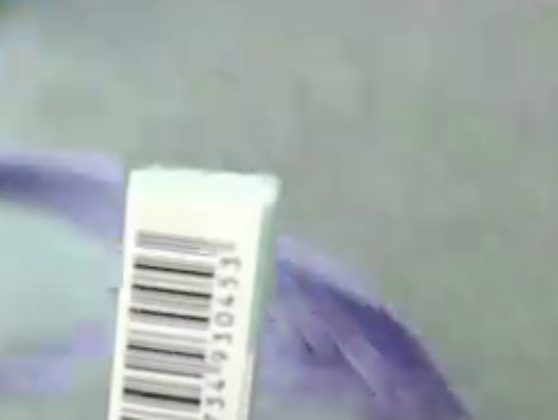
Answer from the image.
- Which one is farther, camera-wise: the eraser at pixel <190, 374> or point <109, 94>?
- point <109, 94>
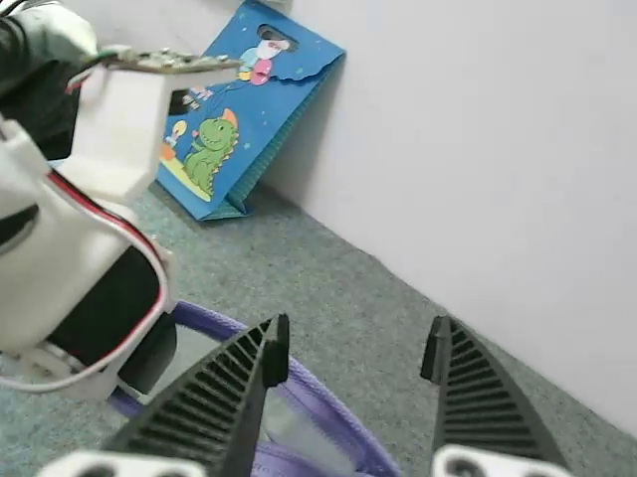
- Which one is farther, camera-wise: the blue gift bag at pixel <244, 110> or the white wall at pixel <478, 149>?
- the blue gift bag
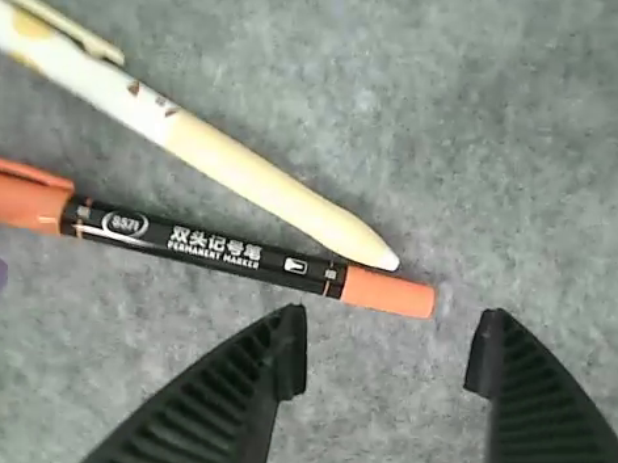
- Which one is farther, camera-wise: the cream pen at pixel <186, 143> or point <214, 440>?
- the cream pen at pixel <186, 143>
